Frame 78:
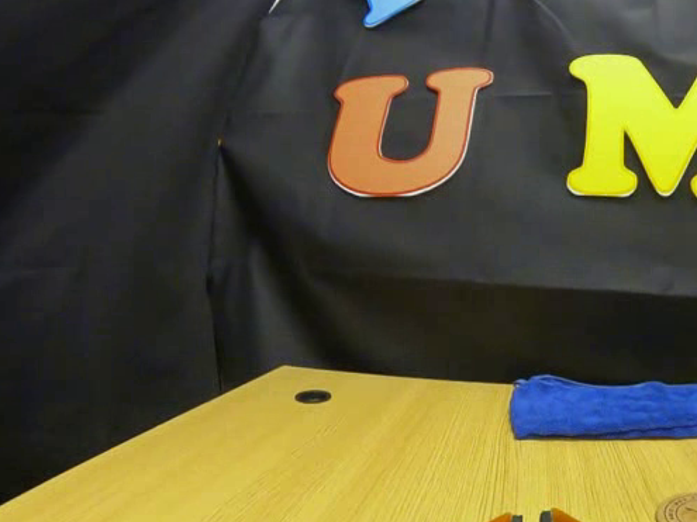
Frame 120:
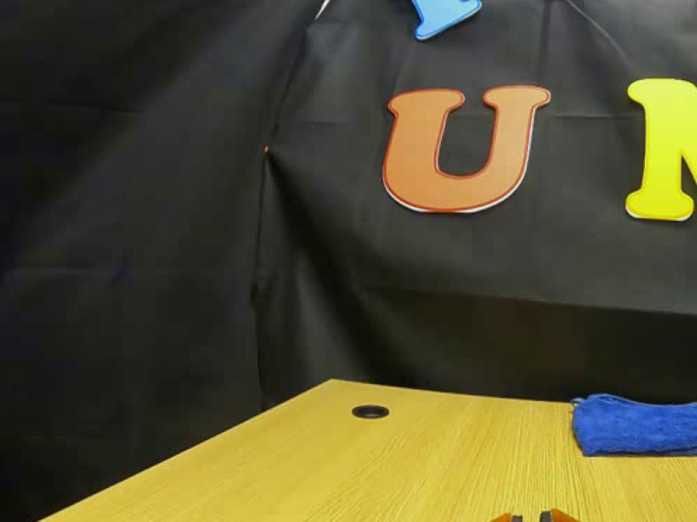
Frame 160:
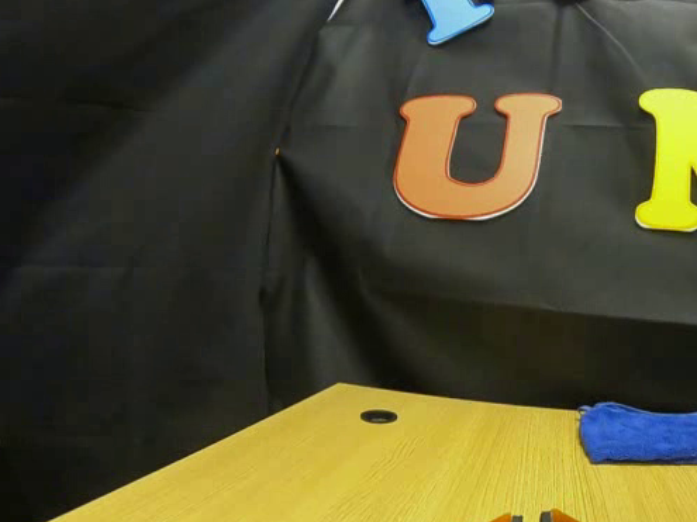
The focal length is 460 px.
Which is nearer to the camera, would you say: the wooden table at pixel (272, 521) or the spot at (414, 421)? Going with the wooden table at pixel (272, 521).
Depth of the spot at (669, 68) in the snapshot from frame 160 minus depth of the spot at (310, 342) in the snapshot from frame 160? -28.5 centimetres.
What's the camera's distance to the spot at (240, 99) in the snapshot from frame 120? 85.6 centimetres from the camera.
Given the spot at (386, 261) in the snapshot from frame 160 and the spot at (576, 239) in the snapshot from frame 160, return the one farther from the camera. The spot at (386, 261) in the snapshot from frame 160 is more distant.
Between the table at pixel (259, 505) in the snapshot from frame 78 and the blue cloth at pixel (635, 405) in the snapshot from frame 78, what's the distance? Around 42.5 centimetres.
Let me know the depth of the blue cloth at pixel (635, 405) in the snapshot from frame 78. 40.6 centimetres.
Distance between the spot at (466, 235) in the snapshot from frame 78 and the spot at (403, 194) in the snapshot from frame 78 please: I get 13.9 centimetres.
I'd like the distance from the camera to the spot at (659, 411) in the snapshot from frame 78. The depth is 37.6 centimetres.
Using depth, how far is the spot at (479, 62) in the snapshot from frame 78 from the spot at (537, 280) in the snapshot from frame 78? That's roughly 47.0 centimetres.
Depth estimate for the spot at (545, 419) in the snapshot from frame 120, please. Its depth is about 49.6 centimetres.
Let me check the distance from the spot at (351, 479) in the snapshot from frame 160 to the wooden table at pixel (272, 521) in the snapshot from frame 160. Close to 10.5 centimetres.
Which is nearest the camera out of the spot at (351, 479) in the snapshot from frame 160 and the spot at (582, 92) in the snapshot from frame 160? Closer: the spot at (351, 479) in the snapshot from frame 160
